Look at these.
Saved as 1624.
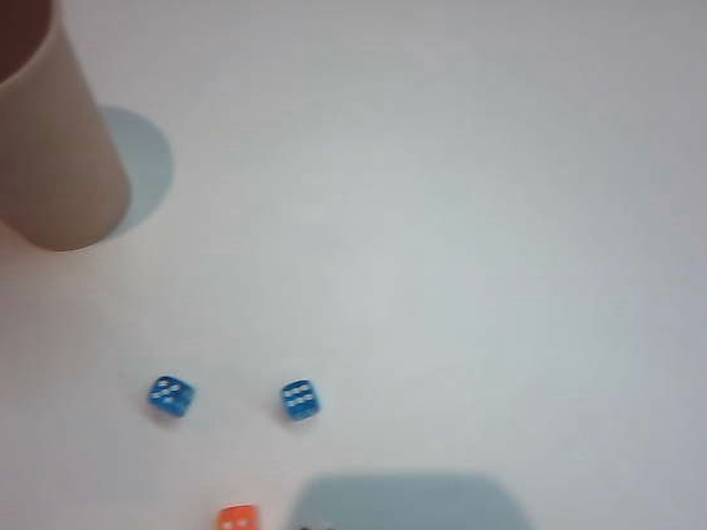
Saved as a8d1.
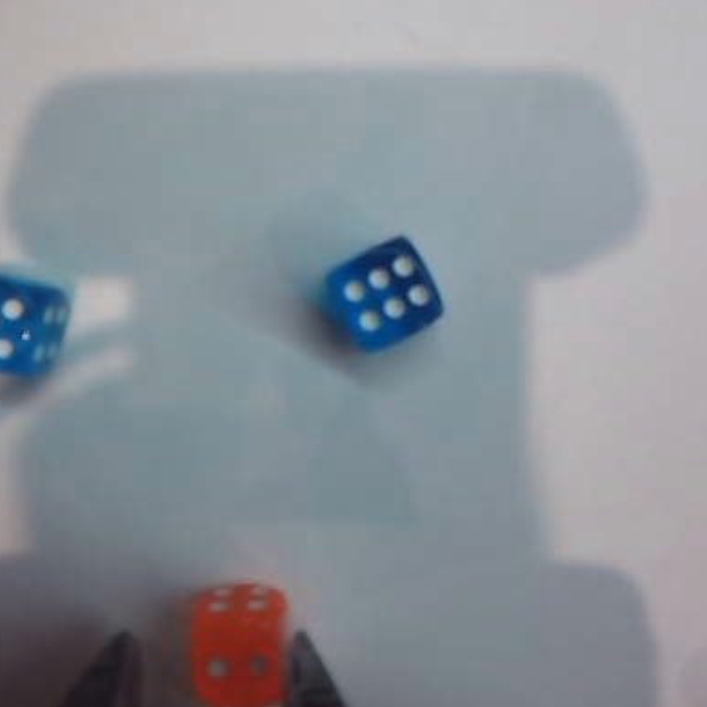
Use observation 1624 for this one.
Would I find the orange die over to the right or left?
left
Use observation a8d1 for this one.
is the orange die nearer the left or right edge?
left
